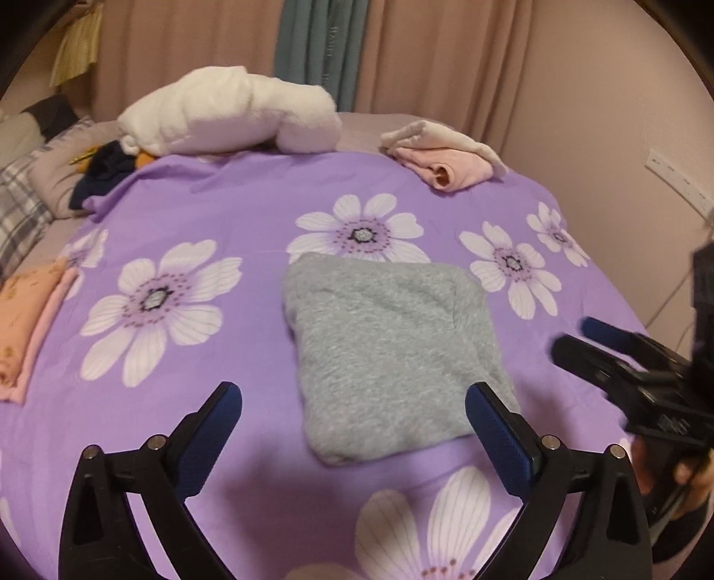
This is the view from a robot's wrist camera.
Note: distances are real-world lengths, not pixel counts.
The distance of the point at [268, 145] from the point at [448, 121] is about 44 inches.
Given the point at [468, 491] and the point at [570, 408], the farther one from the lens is the point at [570, 408].
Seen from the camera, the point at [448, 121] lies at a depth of 45 inches.
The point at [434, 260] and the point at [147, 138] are 26 inches apart.
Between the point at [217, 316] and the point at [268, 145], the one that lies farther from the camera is the point at [268, 145].
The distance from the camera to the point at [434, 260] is 17 inches.
